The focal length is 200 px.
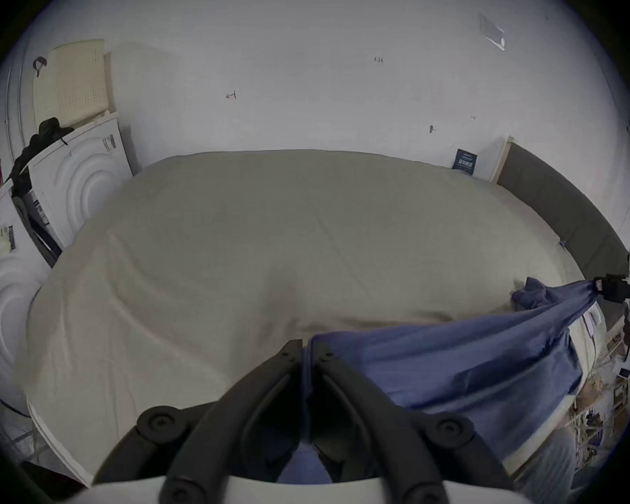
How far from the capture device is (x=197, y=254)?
328 mm

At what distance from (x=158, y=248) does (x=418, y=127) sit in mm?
1149

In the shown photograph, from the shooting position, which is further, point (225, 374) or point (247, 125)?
point (247, 125)

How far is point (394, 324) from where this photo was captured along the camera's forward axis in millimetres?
258

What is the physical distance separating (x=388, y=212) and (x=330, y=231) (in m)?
0.175

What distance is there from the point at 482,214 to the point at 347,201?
1.643 feet

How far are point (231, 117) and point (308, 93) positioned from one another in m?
0.361

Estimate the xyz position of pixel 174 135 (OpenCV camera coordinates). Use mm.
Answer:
(-696, -594, 744)

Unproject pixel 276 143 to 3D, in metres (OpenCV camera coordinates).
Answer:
(-0.177, -0.510, 0.859)

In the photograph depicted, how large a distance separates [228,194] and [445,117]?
1.094 metres

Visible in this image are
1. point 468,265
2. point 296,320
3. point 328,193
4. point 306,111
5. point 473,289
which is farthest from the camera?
point 306,111

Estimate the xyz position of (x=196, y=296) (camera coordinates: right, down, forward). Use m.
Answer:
(-0.178, 0.066, 0.268)

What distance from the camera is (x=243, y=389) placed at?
6.3cm

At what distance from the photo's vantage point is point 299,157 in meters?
0.738

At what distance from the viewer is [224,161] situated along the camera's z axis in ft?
2.276

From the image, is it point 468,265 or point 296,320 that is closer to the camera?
point 296,320

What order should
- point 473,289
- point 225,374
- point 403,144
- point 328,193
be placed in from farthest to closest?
point 403,144, point 328,193, point 473,289, point 225,374

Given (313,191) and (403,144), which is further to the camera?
(403,144)

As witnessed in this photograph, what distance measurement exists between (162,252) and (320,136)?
2.684ft

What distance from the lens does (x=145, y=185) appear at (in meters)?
0.555

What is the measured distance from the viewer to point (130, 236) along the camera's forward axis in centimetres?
35.4

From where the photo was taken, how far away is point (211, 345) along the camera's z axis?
0.218 meters

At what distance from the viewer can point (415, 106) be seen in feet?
2.425
